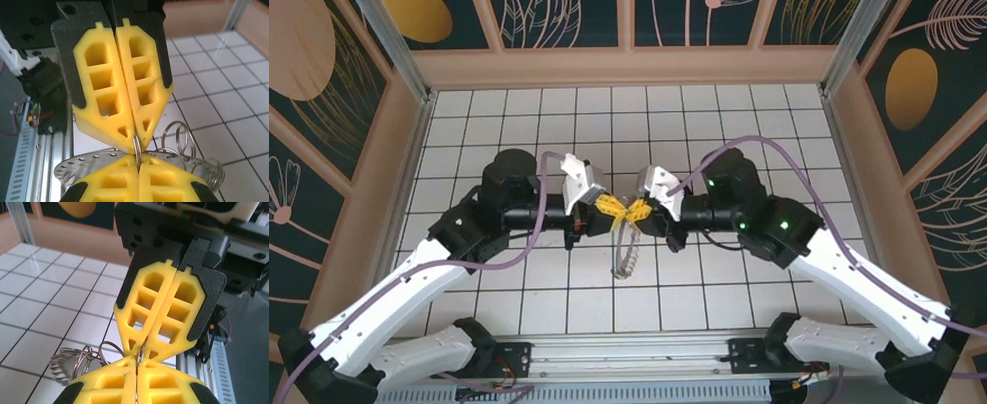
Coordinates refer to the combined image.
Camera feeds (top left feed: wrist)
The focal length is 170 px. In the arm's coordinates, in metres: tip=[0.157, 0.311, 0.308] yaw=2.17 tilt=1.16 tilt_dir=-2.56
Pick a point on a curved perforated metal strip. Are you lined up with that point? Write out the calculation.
Curved perforated metal strip: pixel (84, 163)
Going straight down, the gripper lands at: (138, 164)
Gap right in the image ≈ -0.040 m
Gap up in the image ≈ 0.013 m
Image right, in the arm's axes = (cos(yaw), sin(yaw)) = (cos(2.17), sin(2.17)) = (-0.564, 0.826)
Image up, in the arm's axes = (-sin(yaw), cos(yaw)) = (-0.826, -0.564)
Move = gap right × image right + gap up × image up = -0.040 × (-0.564, 0.826) + 0.013 × (-0.826, -0.564) = (0.012, -0.040) m
Target = tip + move = (0.157, 0.311) + (0.012, -0.040) = (0.169, 0.271) m
Distance to move = √(0.012² + (-0.040)²) = 0.042 m
Lined up (within 0.02 m)? 0.042 ≥ 0.02, so no
